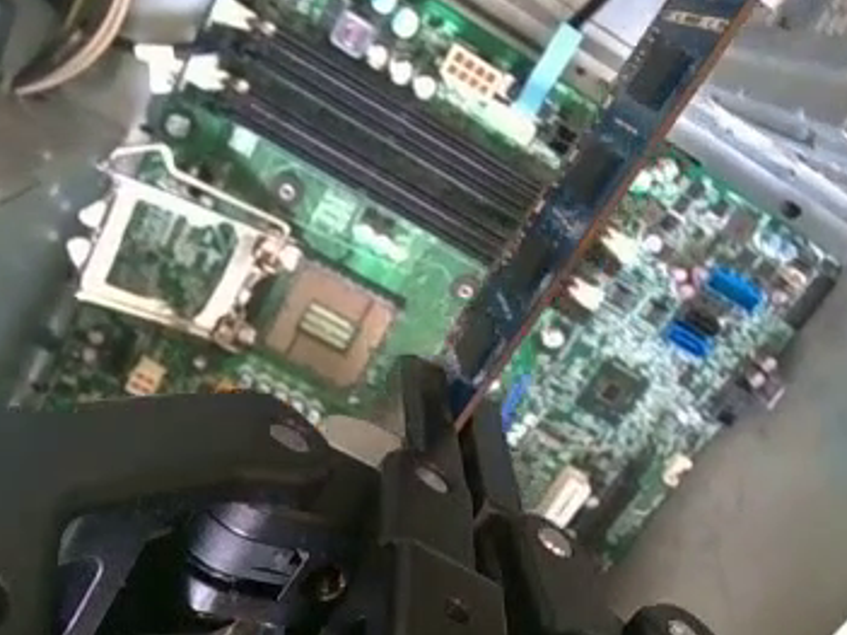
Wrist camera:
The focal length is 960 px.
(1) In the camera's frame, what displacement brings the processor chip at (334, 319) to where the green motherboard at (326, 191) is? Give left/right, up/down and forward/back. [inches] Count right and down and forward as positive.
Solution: (0.0, -1.7, -0.8)
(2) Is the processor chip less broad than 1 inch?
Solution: No
